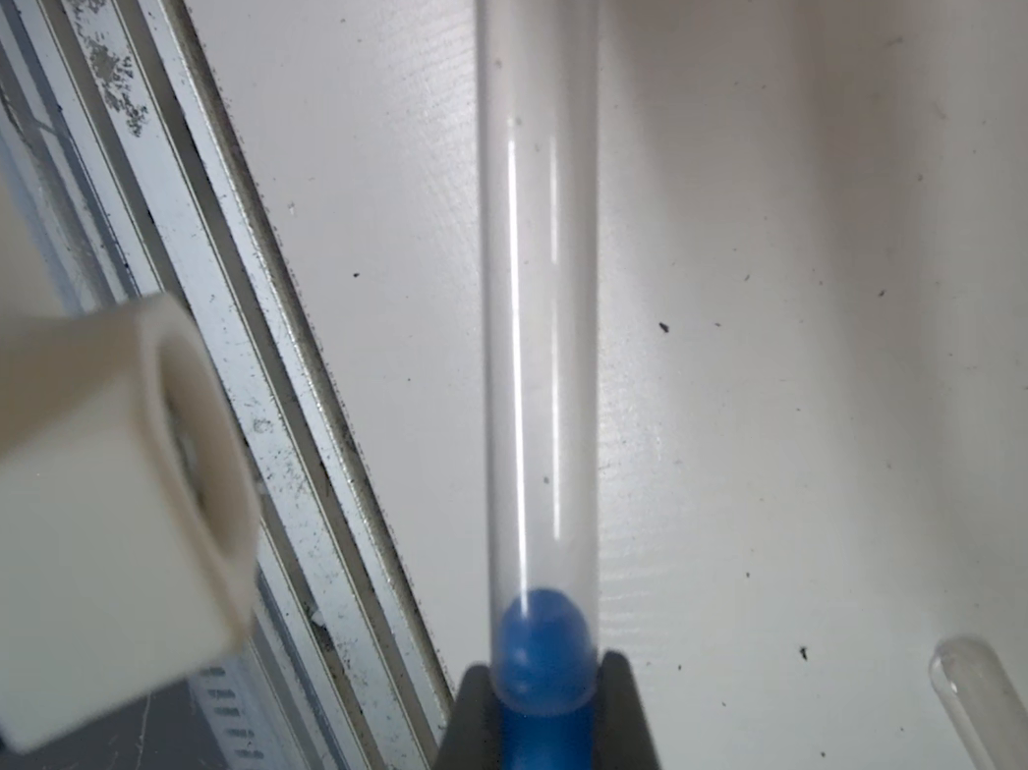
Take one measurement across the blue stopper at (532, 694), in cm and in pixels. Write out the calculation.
Actual size ~ 1.2 cm
Edge pixels: (497, 694), (593, 694)
Apparent size = 593 - 497 = 96 px
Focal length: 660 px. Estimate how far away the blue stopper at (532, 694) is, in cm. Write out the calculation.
Depth = focal length * actual size / apparent size = 660 * 1.2 / 96 = 8.2 cm
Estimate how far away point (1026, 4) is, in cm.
14.0
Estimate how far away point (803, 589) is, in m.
0.194
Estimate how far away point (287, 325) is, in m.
0.223
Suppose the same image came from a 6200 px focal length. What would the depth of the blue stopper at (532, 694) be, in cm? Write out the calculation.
Depth = focal length * actual size / apparent size = 6200 * 1.2 / 96 = 77.5 cm
